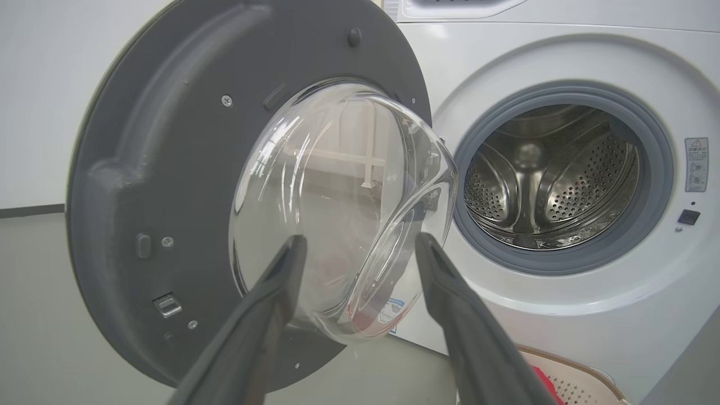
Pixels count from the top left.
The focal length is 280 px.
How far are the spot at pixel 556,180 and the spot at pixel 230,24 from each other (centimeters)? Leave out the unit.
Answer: 82.7
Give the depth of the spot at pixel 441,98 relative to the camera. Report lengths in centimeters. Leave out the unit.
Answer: 46.6
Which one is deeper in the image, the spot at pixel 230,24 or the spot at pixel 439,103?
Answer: spot at pixel 439,103
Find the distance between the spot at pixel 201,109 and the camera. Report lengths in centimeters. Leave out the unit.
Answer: 17.2
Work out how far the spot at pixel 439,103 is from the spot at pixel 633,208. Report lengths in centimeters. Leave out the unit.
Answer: 36.5
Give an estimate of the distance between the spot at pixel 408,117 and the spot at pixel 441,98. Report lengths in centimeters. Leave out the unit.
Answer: 19.5
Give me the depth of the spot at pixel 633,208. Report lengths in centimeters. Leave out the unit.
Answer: 43.7
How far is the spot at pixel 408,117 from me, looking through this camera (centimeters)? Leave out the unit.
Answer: 30.9
